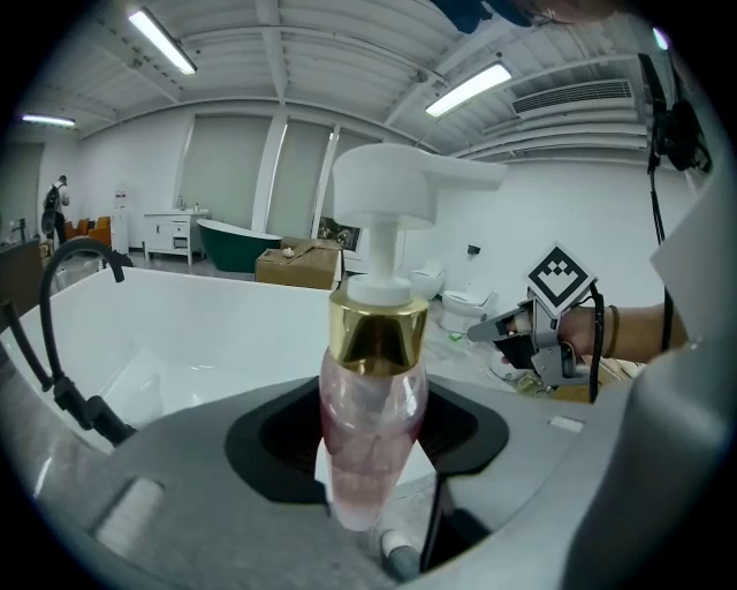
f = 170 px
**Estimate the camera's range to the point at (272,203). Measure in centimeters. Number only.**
256

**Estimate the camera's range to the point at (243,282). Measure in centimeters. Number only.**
68

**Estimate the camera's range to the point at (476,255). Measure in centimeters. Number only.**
247

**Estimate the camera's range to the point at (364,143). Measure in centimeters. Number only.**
259

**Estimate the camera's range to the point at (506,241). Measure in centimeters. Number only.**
199

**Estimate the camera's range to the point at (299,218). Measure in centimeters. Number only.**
279

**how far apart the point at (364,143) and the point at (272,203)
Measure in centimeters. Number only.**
195

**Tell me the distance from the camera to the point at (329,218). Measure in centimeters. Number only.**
294

